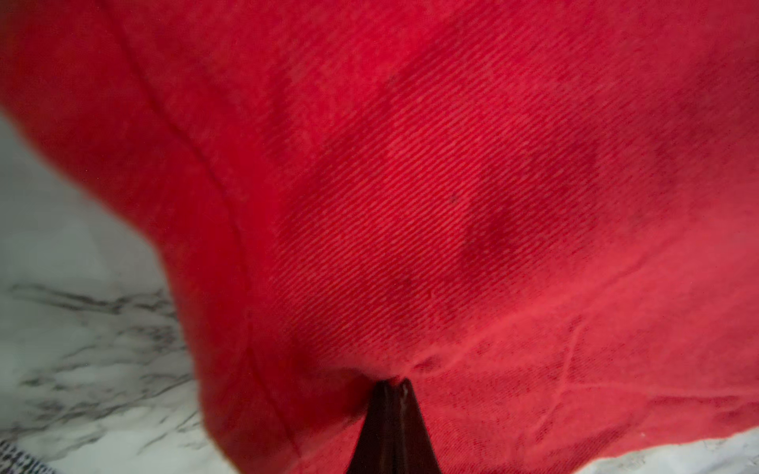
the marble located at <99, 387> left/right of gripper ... Left.
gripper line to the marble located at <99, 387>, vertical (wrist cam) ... 20 mm up.
